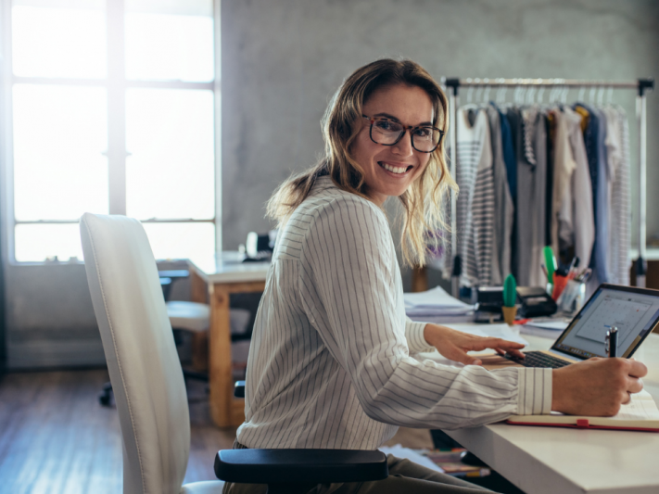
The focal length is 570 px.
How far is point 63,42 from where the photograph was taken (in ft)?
14.1

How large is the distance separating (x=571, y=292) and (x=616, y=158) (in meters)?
1.72

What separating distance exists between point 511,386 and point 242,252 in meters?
3.18

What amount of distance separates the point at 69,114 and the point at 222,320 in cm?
251

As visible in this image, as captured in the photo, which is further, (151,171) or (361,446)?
(151,171)

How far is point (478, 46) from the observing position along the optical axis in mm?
4468

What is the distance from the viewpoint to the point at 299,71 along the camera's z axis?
4324mm

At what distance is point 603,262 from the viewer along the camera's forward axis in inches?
117

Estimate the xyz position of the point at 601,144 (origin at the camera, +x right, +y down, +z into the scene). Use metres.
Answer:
(1.45, -0.55, 3.01)

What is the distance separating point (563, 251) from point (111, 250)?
2.78m

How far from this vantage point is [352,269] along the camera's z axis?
80 centimetres

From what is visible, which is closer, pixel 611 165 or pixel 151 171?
pixel 611 165

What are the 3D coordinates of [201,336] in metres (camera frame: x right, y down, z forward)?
(-0.89, 0.63, 3.97)

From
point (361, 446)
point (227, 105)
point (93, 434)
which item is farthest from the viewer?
point (227, 105)

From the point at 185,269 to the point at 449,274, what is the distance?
7.18 feet

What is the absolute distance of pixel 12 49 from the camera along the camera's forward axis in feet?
13.7

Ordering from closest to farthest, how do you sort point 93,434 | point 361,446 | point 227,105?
point 361,446 → point 93,434 → point 227,105

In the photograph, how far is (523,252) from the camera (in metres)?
2.98

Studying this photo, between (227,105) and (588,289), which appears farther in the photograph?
(227,105)

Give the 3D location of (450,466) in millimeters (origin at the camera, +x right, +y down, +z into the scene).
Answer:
(457, 826, 2125)

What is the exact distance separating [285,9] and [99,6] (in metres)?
1.41

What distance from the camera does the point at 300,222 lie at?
896mm

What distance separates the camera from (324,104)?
4372mm
